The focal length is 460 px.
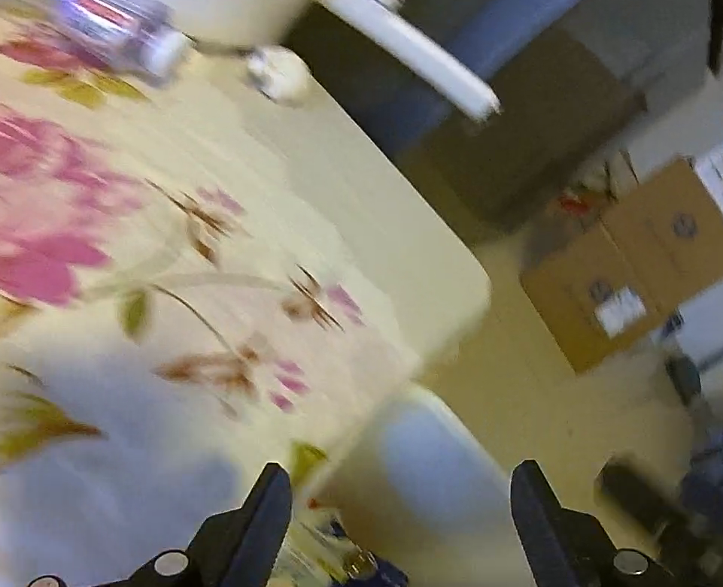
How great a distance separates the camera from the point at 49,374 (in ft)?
0.437

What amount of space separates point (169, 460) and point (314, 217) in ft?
0.583

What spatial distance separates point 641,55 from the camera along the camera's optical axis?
0.571m

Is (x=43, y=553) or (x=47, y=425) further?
(x=47, y=425)

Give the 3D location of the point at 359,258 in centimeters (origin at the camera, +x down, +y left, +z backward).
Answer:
(-2.2, 0.1, -28.7)

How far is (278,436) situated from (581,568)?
133 mm

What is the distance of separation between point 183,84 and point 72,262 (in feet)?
0.598

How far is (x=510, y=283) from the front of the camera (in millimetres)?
1203

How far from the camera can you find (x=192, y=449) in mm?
151

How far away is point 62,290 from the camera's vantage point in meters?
0.155

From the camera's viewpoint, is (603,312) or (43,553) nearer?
(43,553)

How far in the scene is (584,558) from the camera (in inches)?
2.68

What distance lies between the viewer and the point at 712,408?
1.967 metres

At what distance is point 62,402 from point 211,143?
18.5 cm

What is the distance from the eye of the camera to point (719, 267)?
0.895 metres

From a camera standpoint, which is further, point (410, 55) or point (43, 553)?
point (410, 55)

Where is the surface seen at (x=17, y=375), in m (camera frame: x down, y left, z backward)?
(0.023, 0.119, -0.125)

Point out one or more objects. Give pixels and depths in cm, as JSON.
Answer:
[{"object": "small plastic bottle", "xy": [118, 19], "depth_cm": 21.7}, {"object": "table", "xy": [291, 162], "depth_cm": 30.8}]
